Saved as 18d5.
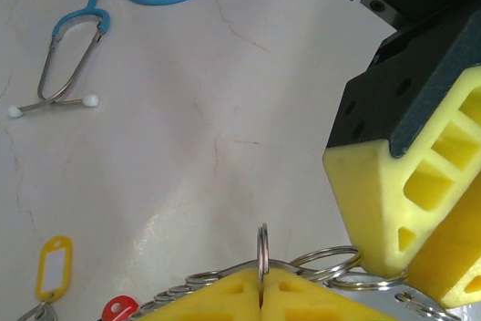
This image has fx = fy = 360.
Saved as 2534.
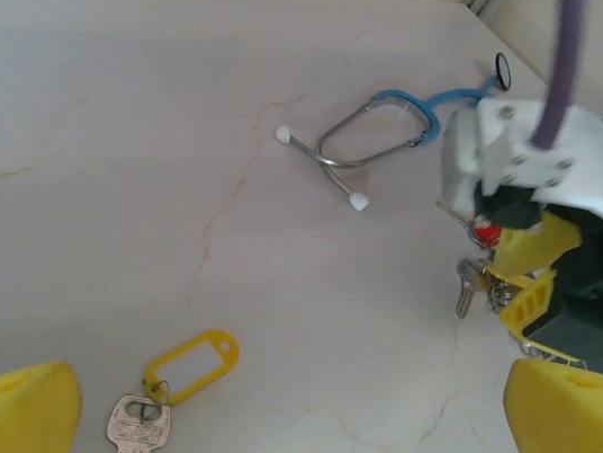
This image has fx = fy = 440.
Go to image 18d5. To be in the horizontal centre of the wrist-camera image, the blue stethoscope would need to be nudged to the right.
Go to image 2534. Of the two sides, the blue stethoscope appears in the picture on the right.
